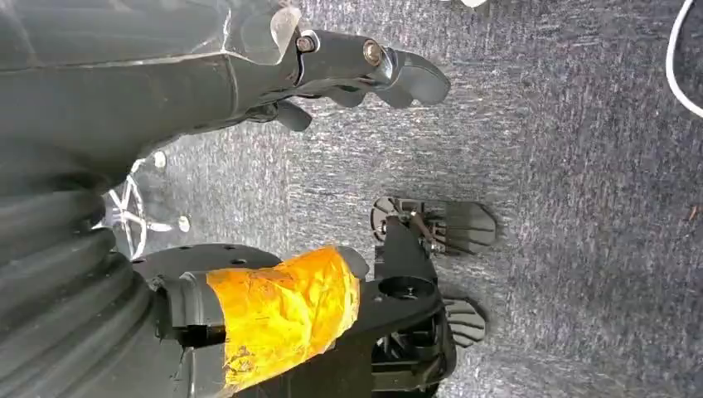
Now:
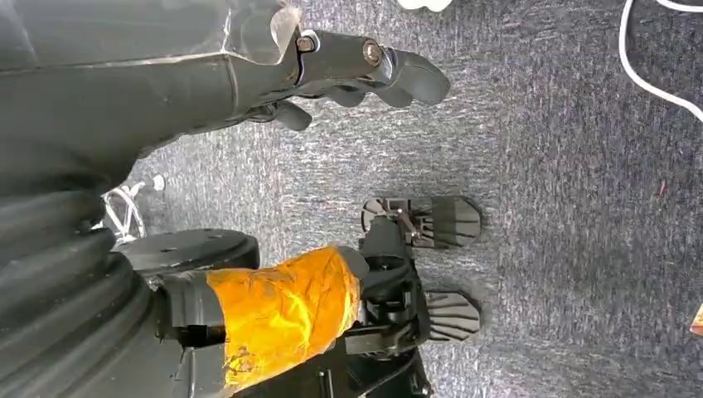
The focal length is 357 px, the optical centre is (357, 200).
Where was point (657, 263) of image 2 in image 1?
[677, 289]
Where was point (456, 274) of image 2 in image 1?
[464, 281]
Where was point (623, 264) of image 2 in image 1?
[641, 287]
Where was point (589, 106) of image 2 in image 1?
[624, 121]
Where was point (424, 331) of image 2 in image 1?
[449, 363]
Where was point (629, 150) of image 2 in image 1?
[662, 171]
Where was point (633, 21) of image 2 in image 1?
[684, 35]
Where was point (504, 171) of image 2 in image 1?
[525, 180]
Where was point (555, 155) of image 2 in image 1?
[581, 169]
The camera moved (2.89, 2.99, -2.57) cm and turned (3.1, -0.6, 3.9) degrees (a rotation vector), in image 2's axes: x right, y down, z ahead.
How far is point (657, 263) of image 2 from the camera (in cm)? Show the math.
Match in image 1: (677, 289)
Lens distortion: small
Corrected for the turn = (677, 289) rotated by (-3.1, 0.6, -3.9) degrees = (694, 288)
Shift in x = 694 − 657 = 37 px
Pixels from centre = 694 − 357 = 337 px
Depth = (focal length × move right − pixels from centre × move ahead) / shift = (357 × 2.89 − 337 × (-2.57)) / 37 = (1031.73 − (-866.09)) / 37 = 1897.82 / 37 = 51.3 cm
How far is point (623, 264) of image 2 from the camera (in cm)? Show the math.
Match in image 1: (641, 287)
Lens distortion: small
Corrected for the turn = (641, 287) rotated by (-3.1, 0.6, -3.9) degrees = (657, 288)
Shift in x = 657 − 623 = 34 px
Pixels from centre = 657 − 357 = 300 px
Depth = (focal length × move right − pixels from centre × move ahead) / shift = (357 × 2.89 − 300 × (-2.57)) / 34 = (1031.73 − (-771)) / 34 = 1802.73 / 34 = 53.0 cm
